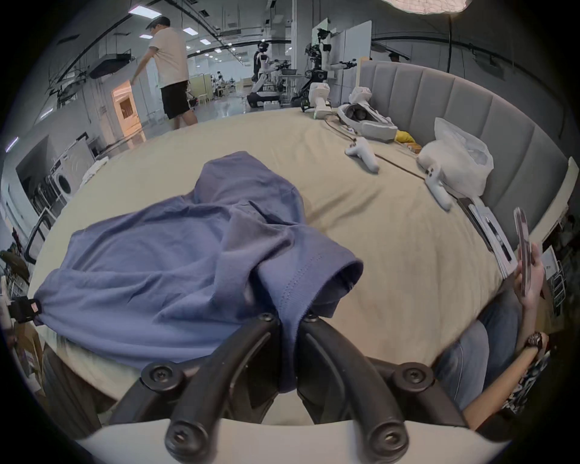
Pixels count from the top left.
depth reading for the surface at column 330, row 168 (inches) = 14.1
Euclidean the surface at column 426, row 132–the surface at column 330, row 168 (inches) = 20.1
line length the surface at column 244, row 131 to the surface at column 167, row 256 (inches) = 21.1
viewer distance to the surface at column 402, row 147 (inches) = 18.9
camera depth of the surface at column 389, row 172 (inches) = 14.3
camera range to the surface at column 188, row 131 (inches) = 25.8
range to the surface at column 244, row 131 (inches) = 21.5
